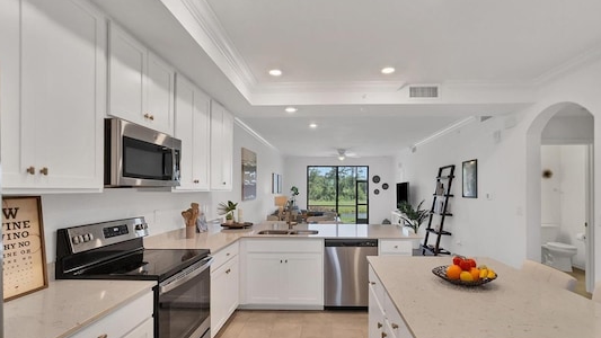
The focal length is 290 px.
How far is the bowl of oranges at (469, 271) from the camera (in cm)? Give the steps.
Edges: (435, 267), (494, 279)
Physical size: about 33.4 cm
Size in the image = sqrt((494 - 435)^2 + (279 - 267)^2) = 60 px
Distance = focal length * physical size / size in the image = 290 * 33.4 / 60 = 161.4 cm
